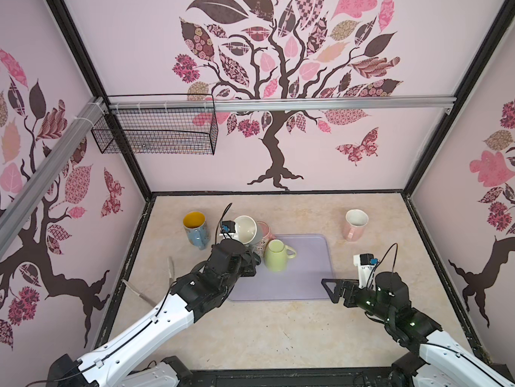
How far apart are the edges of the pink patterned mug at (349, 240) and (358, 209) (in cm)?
12.8
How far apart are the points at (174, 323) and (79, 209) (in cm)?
57.8
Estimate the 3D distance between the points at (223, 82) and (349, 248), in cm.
74.2
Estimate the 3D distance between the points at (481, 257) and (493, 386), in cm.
48.7
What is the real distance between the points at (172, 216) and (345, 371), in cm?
85.8
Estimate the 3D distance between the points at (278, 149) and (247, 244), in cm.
51.4
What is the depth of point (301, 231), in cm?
111.2
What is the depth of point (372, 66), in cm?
87.1
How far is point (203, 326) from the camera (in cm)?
87.9
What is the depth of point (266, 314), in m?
0.897
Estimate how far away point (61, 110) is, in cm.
75.8
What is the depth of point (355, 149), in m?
1.138
